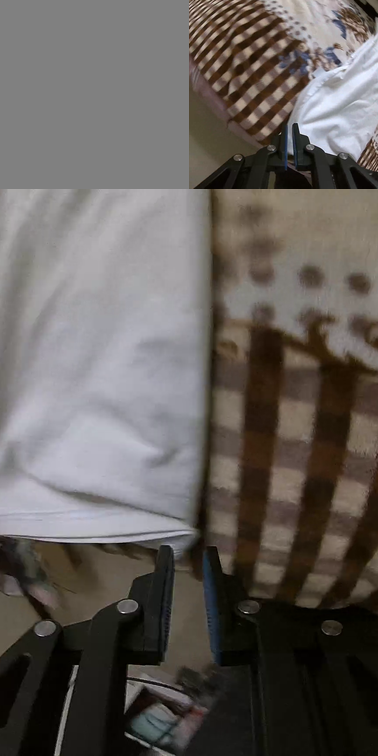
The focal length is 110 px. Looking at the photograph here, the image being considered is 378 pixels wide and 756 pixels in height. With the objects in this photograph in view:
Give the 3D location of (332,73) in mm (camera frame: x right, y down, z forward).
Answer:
(86, -37, 177)

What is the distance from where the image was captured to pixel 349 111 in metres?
0.193

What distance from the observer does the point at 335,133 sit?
0.588ft

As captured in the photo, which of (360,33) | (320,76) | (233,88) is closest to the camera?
(233,88)

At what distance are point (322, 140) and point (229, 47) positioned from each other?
23.4 centimetres

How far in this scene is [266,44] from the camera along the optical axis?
171mm

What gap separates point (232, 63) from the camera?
0.159 m

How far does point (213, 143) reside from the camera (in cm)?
57.3

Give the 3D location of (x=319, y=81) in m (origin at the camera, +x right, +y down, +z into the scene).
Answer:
(0.063, -0.022, 0.178)

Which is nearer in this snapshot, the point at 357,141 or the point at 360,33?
the point at 357,141

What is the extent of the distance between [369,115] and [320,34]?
0.760 feet

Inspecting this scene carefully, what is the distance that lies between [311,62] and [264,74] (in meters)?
0.087

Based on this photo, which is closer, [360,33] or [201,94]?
[201,94]

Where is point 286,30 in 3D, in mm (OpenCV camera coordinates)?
(4, -121, 178)

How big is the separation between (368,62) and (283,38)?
22.3 centimetres

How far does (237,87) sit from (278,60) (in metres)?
0.080

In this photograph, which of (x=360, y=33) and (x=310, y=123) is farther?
(x=360, y=33)

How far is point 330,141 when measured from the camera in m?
0.177

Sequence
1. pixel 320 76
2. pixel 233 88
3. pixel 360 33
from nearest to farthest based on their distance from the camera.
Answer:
pixel 233 88, pixel 320 76, pixel 360 33

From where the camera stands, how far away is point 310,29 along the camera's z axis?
0.190 meters

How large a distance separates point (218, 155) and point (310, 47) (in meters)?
0.830

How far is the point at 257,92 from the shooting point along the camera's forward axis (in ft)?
0.552

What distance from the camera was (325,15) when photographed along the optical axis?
203 mm
